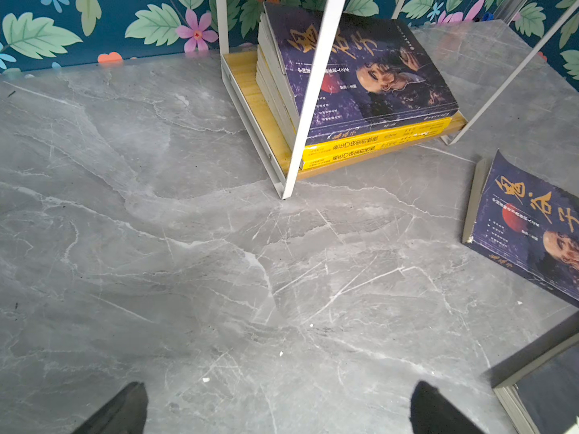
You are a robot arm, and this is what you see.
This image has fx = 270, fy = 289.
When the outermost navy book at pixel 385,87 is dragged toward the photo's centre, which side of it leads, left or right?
left
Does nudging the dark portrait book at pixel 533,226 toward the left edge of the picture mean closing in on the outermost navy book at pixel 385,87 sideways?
yes
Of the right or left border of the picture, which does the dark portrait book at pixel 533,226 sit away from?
left
